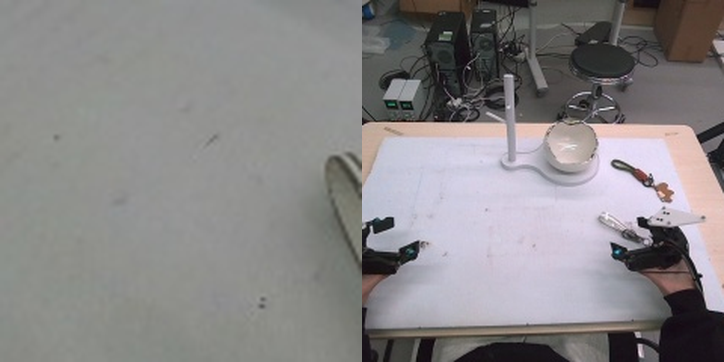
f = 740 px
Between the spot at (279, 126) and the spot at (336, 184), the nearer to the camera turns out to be the spot at (336, 184).
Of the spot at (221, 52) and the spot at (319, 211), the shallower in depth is the spot at (319, 211).
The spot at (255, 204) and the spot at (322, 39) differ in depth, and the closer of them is the spot at (255, 204).
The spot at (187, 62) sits 23.0 cm from the camera.
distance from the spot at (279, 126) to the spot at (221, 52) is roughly 3.8 cm
